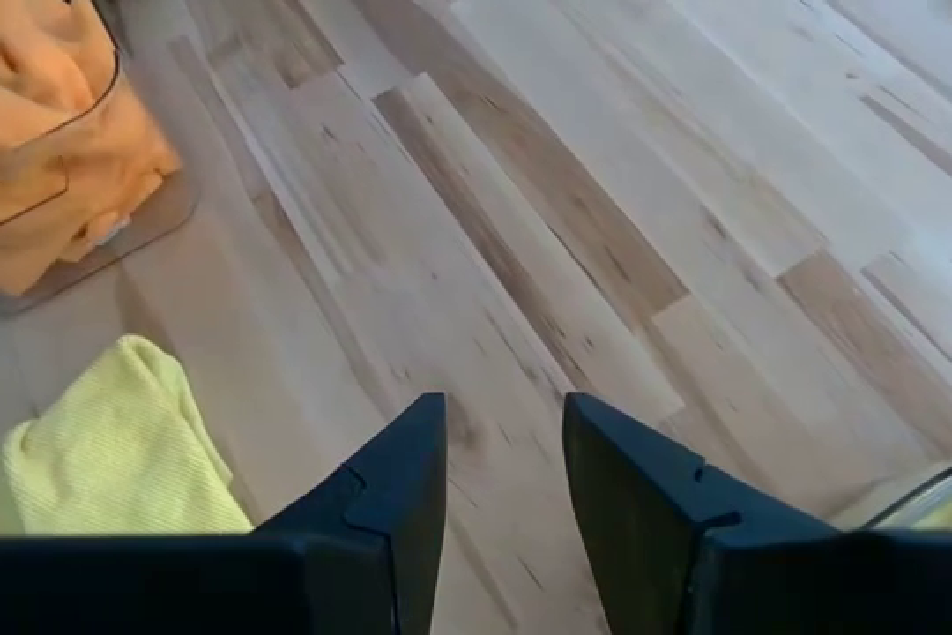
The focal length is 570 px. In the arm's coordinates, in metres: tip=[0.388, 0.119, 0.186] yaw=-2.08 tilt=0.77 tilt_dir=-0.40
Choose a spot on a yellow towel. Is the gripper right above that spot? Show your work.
Yellow towel: pixel (108, 468)
Spot straight below the gripper: (521, 506)
Offset right in the picture: about -0.200 m
Offset up in the picture: about 0.016 m
Picture right, in the arm's axes = (cos(yaw), sin(yaw)) = (cos(-2.08), sin(-2.08)) = (-0.487, -0.873)
Picture up, in the arm's axes = (-sin(yaw), cos(yaw)) = (0.873, -0.487)
Move = offset right * picture right + offset up * picture up = -0.200 * (-0.487, -0.873) + 0.016 * (0.873, -0.487) = (0.111, 0.167) m
New position = tip + move = (0.388, 0.119) + (0.111, 0.167) = (0.499, 0.286) m
Length of the move = sqrt(0.111^2 + 0.167^2) = 0.201 m
Lined up (within 0.02 m)? 0.201 >= 0.02, so no
